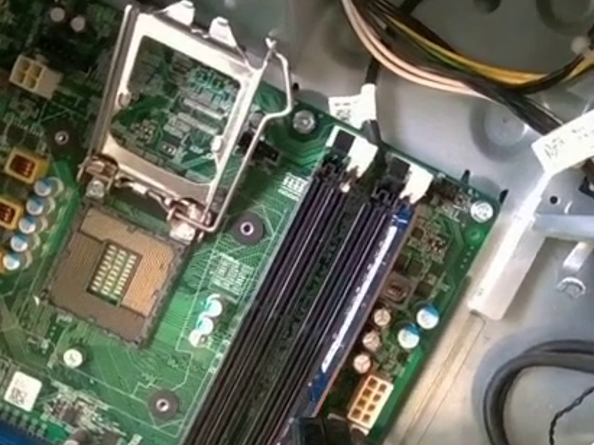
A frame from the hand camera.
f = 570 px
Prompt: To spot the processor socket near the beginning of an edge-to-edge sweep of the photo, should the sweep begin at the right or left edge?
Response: Left

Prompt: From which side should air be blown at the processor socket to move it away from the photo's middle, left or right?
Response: Right

